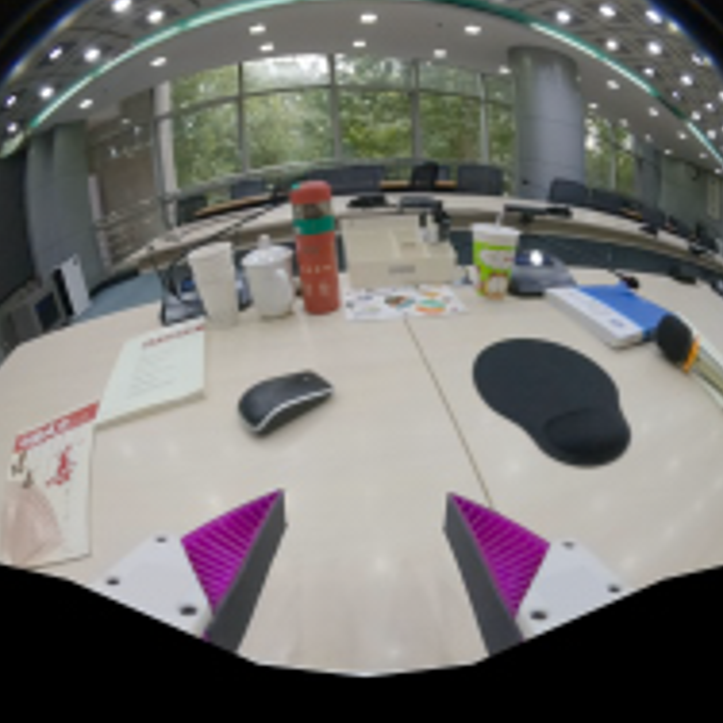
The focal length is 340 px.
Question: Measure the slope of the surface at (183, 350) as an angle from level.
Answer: 1°

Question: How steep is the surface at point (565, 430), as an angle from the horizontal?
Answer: 8°

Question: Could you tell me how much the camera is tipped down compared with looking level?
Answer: 33°

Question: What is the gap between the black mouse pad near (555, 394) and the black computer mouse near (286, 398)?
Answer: 0.167 meters

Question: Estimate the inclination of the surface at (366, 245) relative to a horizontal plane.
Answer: 35°

